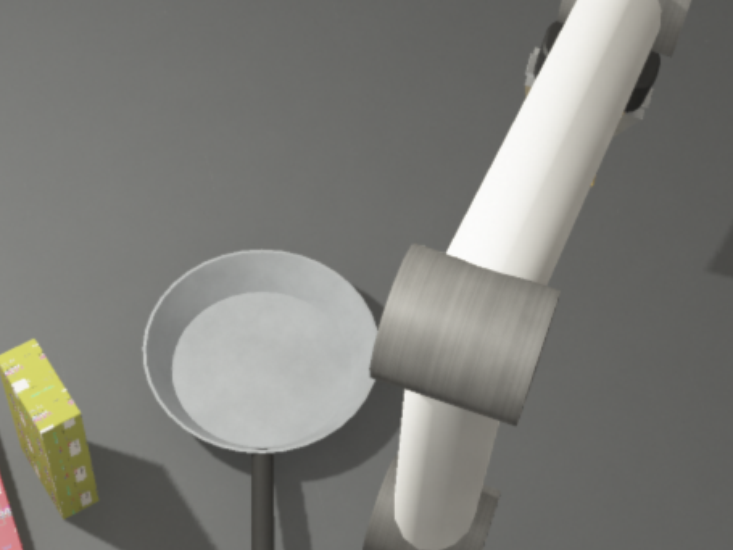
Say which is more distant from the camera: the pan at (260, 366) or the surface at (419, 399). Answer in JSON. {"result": "pan at (260, 366)"}
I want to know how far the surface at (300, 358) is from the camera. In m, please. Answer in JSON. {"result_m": 1.62}
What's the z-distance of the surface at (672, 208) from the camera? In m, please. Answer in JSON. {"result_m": 1.76}
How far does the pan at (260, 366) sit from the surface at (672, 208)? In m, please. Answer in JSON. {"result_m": 0.52}
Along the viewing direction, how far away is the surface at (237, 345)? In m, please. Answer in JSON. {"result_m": 1.63}
